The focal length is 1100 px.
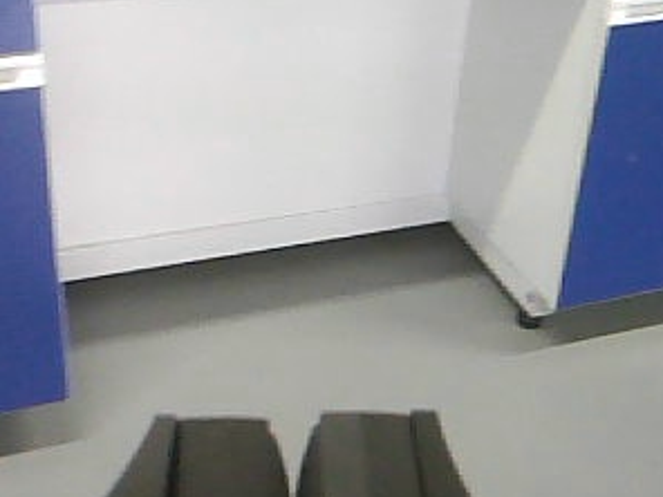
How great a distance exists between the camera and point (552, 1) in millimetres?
1457

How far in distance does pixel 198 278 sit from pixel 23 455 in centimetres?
45.8

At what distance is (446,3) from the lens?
1.658 metres

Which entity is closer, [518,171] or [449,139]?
[518,171]

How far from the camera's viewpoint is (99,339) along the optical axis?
1.599 meters

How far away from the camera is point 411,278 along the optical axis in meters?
1.773

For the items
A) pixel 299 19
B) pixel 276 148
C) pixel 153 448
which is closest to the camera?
pixel 153 448

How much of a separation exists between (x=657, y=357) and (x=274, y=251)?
24.49 inches

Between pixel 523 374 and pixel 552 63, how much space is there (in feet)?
1.432

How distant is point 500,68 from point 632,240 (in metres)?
0.310

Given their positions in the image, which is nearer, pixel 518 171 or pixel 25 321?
pixel 25 321

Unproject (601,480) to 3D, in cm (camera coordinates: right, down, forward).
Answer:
(33.3, 28.7, 139.6)

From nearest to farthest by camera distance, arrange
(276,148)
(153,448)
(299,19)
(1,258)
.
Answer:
(153,448)
(1,258)
(299,19)
(276,148)

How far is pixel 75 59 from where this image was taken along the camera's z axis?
149.3 cm

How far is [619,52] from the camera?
1379 mm

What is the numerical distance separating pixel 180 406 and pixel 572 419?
52.4cm

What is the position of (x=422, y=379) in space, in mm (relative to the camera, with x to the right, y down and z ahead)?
(126, 183, 1556)

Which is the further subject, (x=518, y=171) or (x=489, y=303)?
(x=489, y=303)

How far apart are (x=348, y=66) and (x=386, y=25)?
3.23 inches

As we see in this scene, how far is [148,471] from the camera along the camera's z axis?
10.2 cm

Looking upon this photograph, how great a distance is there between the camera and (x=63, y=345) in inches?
51.63

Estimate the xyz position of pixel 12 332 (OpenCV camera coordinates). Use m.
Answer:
(-0.370, 0.097, 1.274)

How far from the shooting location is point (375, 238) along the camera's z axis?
73.93 inches
